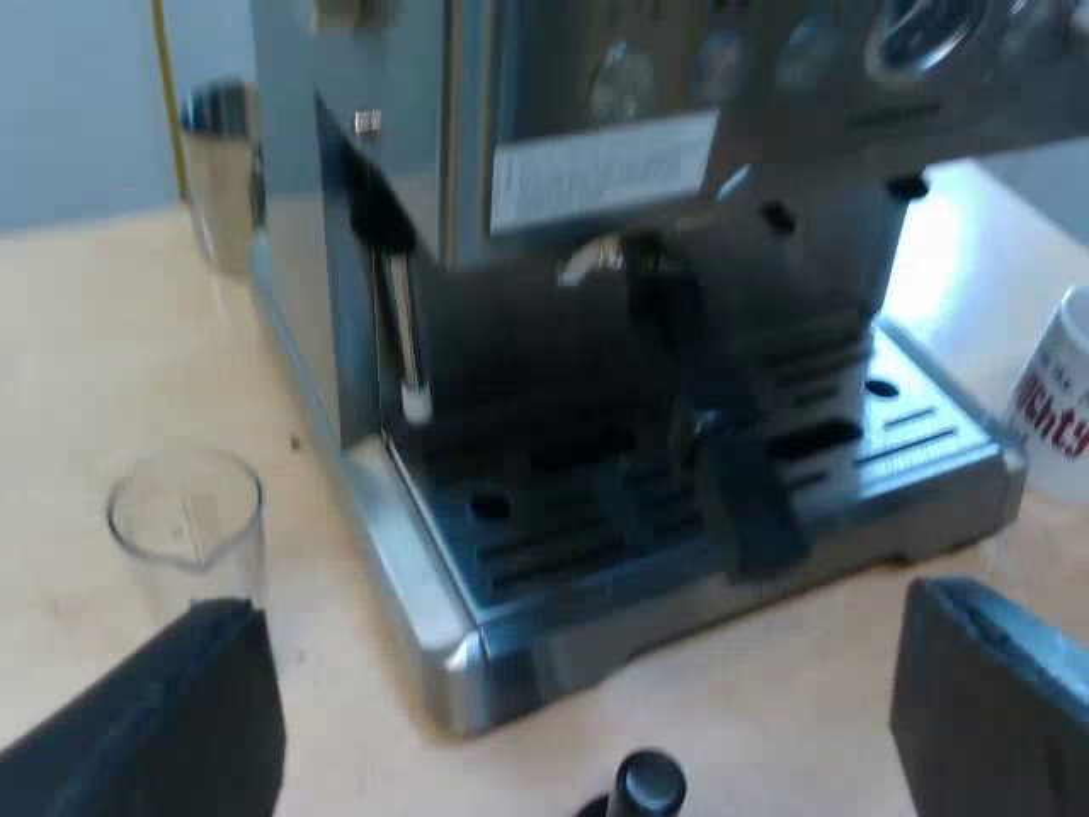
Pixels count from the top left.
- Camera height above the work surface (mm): 402
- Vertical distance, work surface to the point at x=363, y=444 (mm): 53
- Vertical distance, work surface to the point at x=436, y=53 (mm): 285
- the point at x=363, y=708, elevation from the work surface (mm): 0
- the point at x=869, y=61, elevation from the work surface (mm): 273
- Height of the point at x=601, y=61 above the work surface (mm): 285
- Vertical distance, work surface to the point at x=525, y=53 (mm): 289
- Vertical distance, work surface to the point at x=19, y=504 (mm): 0
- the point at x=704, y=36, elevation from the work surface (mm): 288
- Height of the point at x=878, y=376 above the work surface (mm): 57
